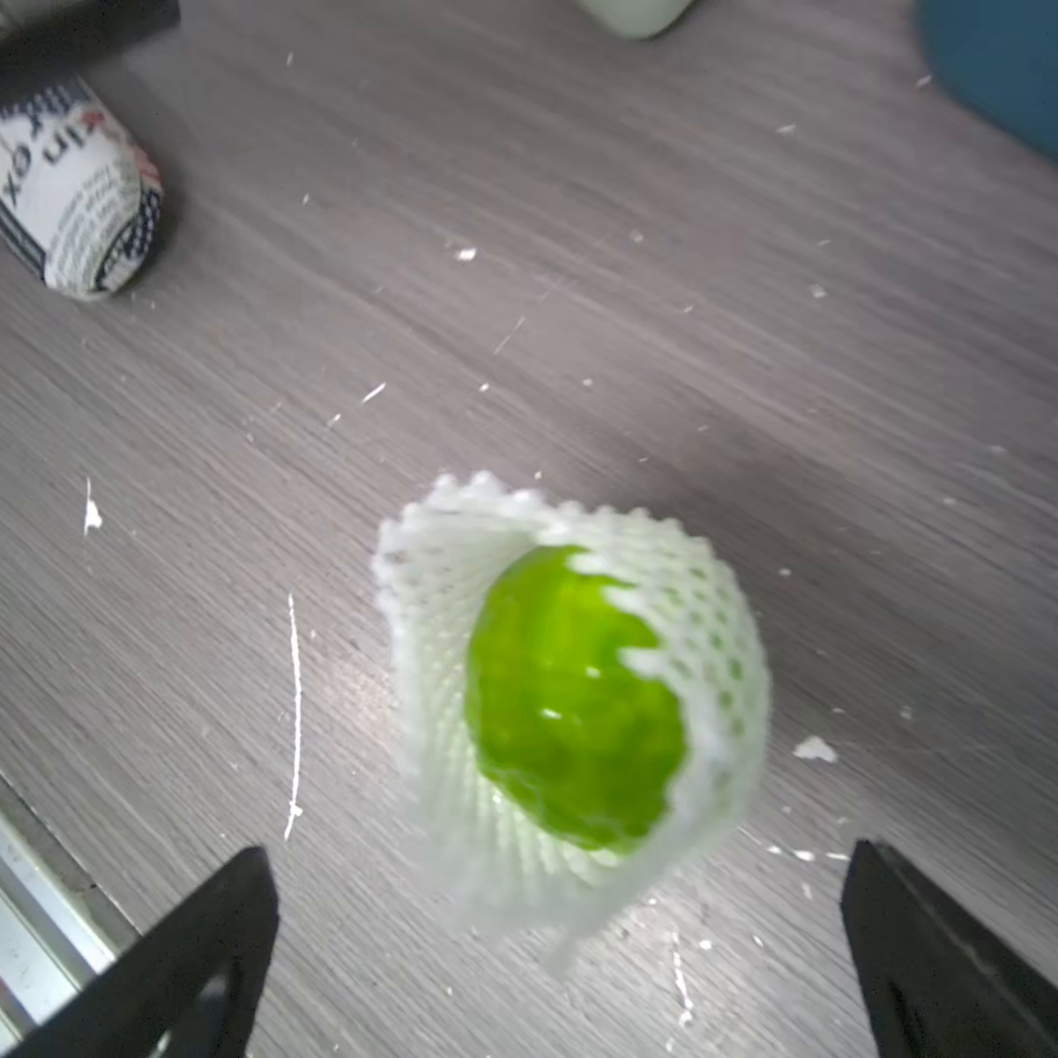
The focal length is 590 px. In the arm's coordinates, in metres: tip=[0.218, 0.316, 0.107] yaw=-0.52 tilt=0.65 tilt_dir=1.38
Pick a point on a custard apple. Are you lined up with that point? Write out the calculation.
Custard apple: at (572, 697)
Where the gripper would land if lowered straight down: (650, 755)
Error right in the picture ≈ -0.005 m
Error up in the picture ≈ 0.023 m
Picture right, in the arm's axes = (cos(yaw), sin(yaw)) = (cos(-0.52), sin(-0.52)) = (0.868, -0.497)
Picture up, in the arm's axes = (-sin(yaw), cos(yaw)) = (0.497, 0.868)
Move = error right * picture right + error up * picture up = -0.005 * (0.868, -0.497) + 0.023 * (0.497, 0.868) = (0.007, 0.022) m
Target = tip + move = (0.218, 0.316) + (0.007, 0.022) = (0.225, 0.338) m
Length of the move = sqrt(0.007^2 + 0.022^2) = 0.023 m
Lined up (within 0.02 m)? 0.023 >= 0.02, so no
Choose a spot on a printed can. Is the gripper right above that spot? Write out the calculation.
Printed can: at (60, 210)
Where the gripper would land if lowered straight down: (650, 755)
Error right in the picture ≈ -0.195 m
Error up in the picture ≈ 0.168 m
Picture right, in the arm's axes = (cos(yaw), sin(yaw)) = (cos(-0.52), sin(-0.52)) = (0.868, -0.497)
Picture up, in the arm's axes = (-sin(yaw), cos(yaw)) = (0.497, 0.868)
Move = error right * picture right + error up * picture up = -0.195 * (0.868, -0.497) + 0.168 * (0.497, 0.868) = (-0.086, 0.243) m
Target = tip + move = (0.218, 0.316) + (-0.086, 0.243) = (0.132, 0.559) m
Length of the move = sqrt((-0.086)^2 + 0.243^2) = 0.258 m
Lined up (within 0.02 m)? 0.258 >= 0.02, so no
